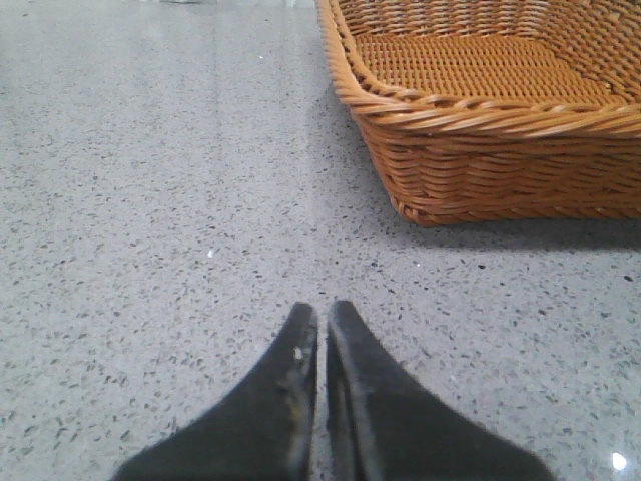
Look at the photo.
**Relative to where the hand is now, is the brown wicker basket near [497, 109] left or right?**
Right

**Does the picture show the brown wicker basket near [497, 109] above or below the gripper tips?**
Above

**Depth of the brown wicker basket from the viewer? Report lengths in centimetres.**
Around 17.1 centimetres

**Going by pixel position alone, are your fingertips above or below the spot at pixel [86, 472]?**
Above

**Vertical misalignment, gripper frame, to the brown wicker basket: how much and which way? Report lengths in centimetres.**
Up by 4.7 centimetres

